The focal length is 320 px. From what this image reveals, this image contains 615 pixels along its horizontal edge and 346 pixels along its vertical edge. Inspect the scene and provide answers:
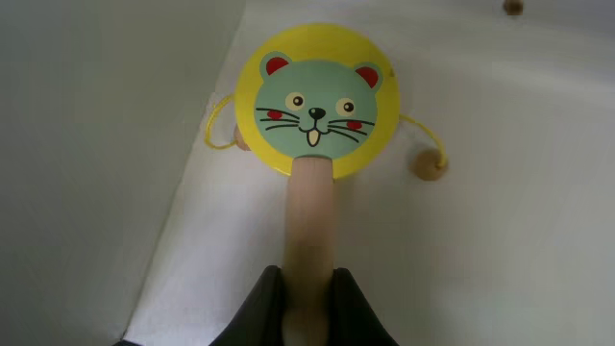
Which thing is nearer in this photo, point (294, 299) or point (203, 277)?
point (294, 299)

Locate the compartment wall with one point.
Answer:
(106, 144)

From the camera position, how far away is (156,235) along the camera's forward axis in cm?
10.9

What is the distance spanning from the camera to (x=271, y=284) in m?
0.09

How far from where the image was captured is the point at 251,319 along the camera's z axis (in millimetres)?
70

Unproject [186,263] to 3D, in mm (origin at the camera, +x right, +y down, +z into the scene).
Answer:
(-41, 30, 108)

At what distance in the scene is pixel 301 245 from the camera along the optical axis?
8.6 cm

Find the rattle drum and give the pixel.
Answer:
[315,101]

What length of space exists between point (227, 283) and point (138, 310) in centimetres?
3.1

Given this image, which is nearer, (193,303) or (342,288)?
(342,288)

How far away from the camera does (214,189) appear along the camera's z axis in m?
0.11

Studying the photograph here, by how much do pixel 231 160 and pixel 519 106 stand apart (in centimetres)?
16.0

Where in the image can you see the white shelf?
(500, 221)

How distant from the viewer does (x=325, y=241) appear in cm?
8.7

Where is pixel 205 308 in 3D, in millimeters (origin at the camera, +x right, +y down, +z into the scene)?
(-34, 44, 105)

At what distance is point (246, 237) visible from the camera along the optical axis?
11.0 cm

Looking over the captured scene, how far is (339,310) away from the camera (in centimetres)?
7.6

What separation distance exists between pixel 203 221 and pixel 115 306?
37 mm
